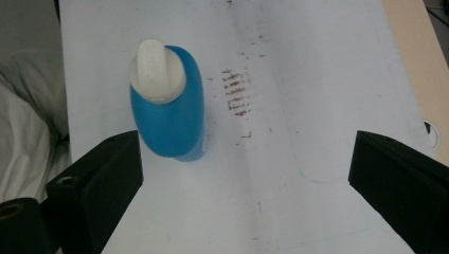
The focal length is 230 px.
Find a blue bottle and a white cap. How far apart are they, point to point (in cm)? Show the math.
Blue bottle: at (167, 98), depth ~ 14.2 cm
White cap: at (156, 68), depth ~ 12.9 cm
Gap in the image plane ~ 1.6 cm
Depth gap = 14.2 - 12.9 = 1.3 cm
Straight-line distance = sqrt(gap in the image plane**2 + depth gap**2) = sqrt(1.6**2 + 1.3**2) = 2.1 cm
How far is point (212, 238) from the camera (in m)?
0.30
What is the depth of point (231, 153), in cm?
32.0
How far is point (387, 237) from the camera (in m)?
0.31
